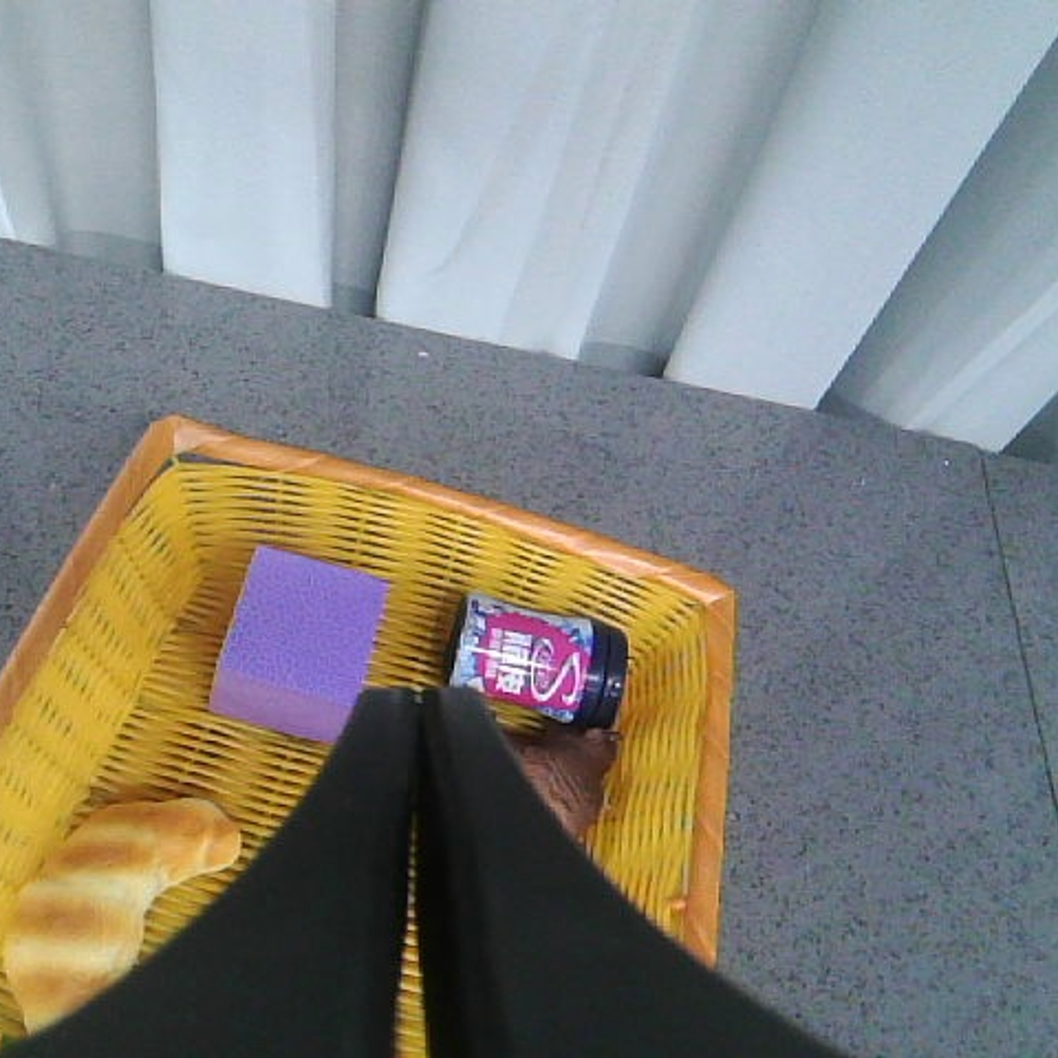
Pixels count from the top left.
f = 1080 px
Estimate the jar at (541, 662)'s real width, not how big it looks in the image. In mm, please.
approximately 45 mm
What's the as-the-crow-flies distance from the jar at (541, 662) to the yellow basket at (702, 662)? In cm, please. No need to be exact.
approximately 7 cm
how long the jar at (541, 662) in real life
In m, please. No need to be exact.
approximately 0.08 m
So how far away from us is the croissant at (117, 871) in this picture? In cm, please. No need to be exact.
approximately 41 cm
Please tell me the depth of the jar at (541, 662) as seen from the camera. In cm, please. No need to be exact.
approximately 49 cm
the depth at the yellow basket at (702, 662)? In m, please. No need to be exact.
approximately 0.49 m
